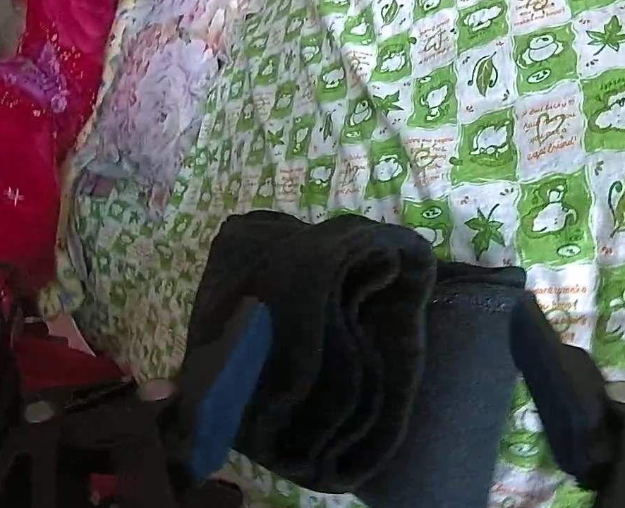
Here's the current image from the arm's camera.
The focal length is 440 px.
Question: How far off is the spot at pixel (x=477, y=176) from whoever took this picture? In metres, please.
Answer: 0.219

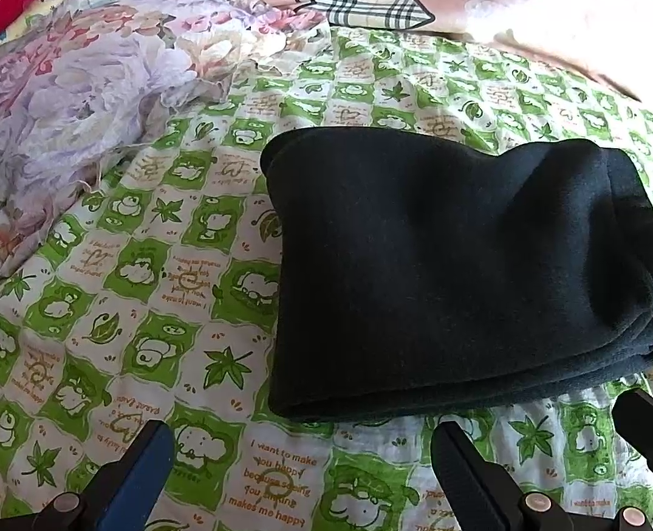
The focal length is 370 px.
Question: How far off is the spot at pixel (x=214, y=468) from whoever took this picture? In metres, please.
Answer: 0.143

